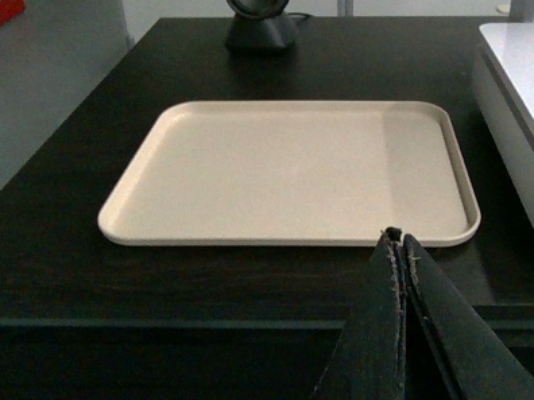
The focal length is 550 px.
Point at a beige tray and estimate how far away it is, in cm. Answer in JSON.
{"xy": [324, 173], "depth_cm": 49.8}
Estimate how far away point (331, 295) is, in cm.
37.8
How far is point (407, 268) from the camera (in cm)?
8.7
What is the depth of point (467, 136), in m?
0.552
